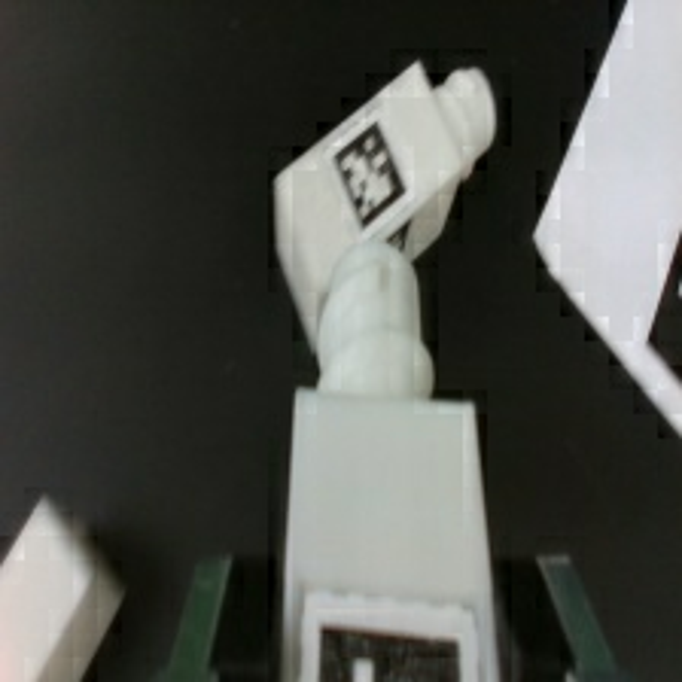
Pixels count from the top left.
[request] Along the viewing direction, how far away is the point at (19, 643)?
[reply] About 13.2cm.
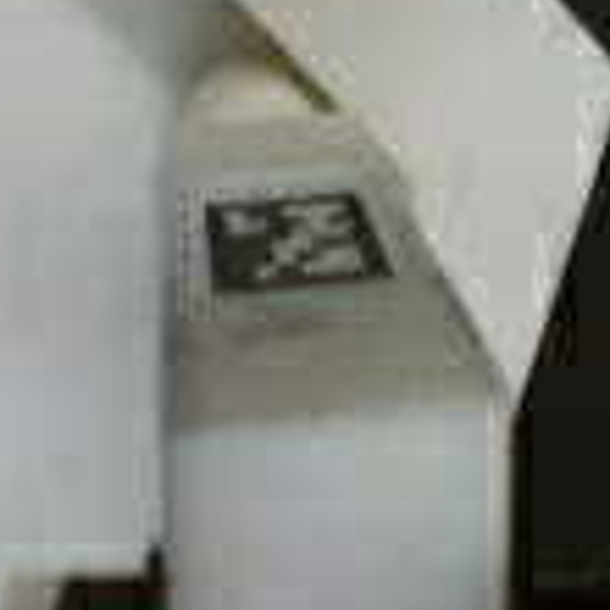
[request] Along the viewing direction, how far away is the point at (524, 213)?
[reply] About 14.7cm.
